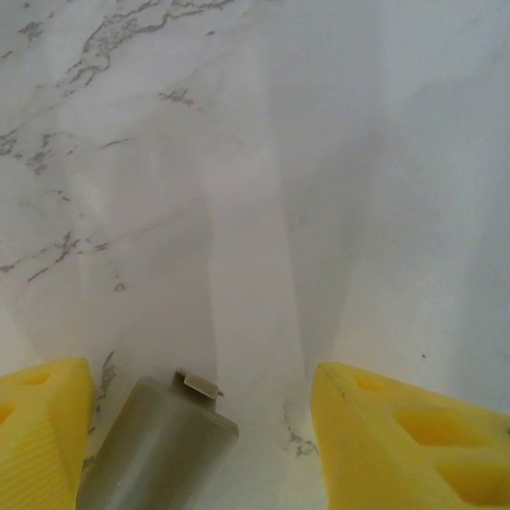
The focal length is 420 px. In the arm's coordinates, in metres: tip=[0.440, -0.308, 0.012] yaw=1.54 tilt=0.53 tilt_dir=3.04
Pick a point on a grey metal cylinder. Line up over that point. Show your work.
Grey metal cylinder: at (169, 438)
Spot straight below the gripper: (203, 382)
Error right in the image ≈ -0.008 m
Error up in the image ≈ -0.007 m
Image right, in the arm's axes = (cos(yaw), sin(yaw)) = (cos(1.54), sin(1.54)) = (0.031, 1.000)
Image up, in the arm's axes = (-sin(yaw), cos(yaw)) = (-1.000, 0.031)
Move = error right · image right + error up · image up = -0.008 · (0.031, 1.000) + (-0.007) · (-1.000, 0.031) = (0.007, -0.008) m
Target = tip + move = (0.440, -0.308) + (0.007, -0.008) = (0.447, -0.316) m
Distance to move = √(0.007² + (-0.008)²) = 0.011 m
Already lined up (within 0.02 m)? 0.011 < 0.02, so yes
